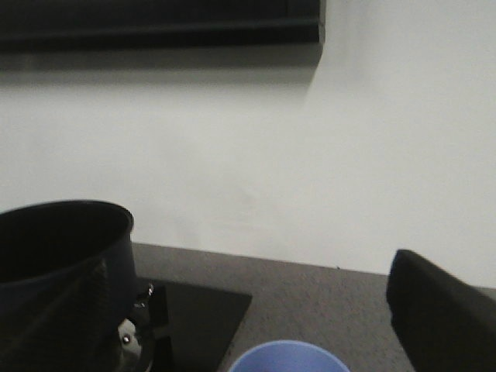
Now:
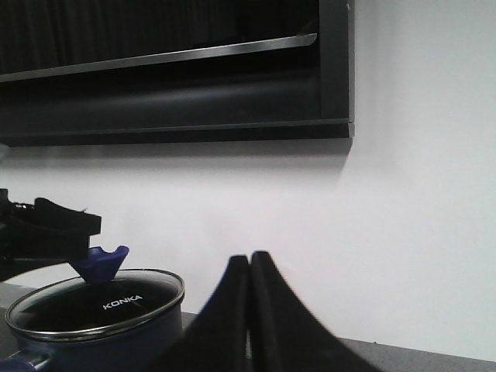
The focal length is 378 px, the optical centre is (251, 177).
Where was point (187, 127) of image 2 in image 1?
[126, 31]
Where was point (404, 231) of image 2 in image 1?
[374, 153]
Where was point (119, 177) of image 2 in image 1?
[54, 96]
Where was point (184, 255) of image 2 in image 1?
[137, 183]
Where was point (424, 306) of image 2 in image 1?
[390, 230]
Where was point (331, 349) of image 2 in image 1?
on the gripper
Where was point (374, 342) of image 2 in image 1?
[337, 268]
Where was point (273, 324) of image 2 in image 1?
on the gripper
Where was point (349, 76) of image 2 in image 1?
out of view
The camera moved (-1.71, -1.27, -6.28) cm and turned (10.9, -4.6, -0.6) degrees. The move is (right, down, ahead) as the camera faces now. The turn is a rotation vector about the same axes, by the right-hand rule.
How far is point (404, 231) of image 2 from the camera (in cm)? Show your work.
Match in image 1: (374, 153)
Lens distortion: small
Without the rotation = (374, 153) rotated by (-10.9, 4.6, 0.6) degrees = (409, 227)
Disparity in x = 409 - 404 = 5 px, too small to triangulate
Estimated depth: about 53.3 cm
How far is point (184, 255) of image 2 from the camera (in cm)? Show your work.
Match in image 1: (137, 183)
Lens distortion: small
Without the rotation = (137, 183) rotated by (-10.9, 4.6, 0.6) degrees = (167, 254)
Disparity in x = 167 - 184 = -17 px
Pixels from centre = 167 - 251 = -84 px
Depth = (focal length * move right - pixels from centre * move ahead) / disparity = (378 * (-1.71) - (-84) * (-6.28)) / (-17) = (-646.38 - 527.52) / (-17) = -1173.9 / (-17) = 69.1 cm
